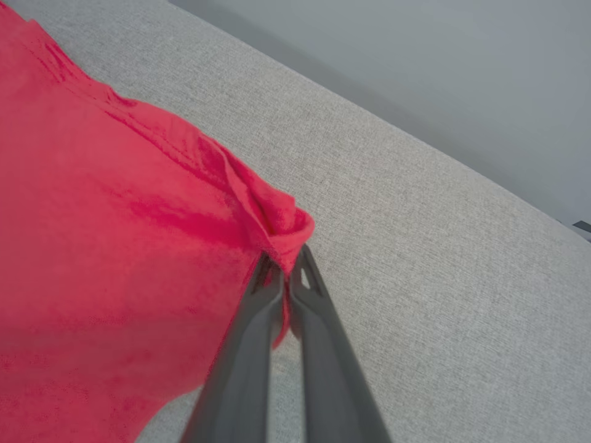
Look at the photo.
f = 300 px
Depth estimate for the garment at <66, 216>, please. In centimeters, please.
Approx. 15.5 centimeters.

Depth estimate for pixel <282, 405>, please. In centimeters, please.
Approx. 17.1 centimeters.

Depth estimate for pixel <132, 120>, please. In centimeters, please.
Approx. 18.3 centimeters.

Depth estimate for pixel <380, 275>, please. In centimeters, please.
Approx. 21.3 centimeters.

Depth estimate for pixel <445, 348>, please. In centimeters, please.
Approx. 21.3 centimeters.

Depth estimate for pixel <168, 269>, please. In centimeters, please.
Approx. 16.7 centimeters.

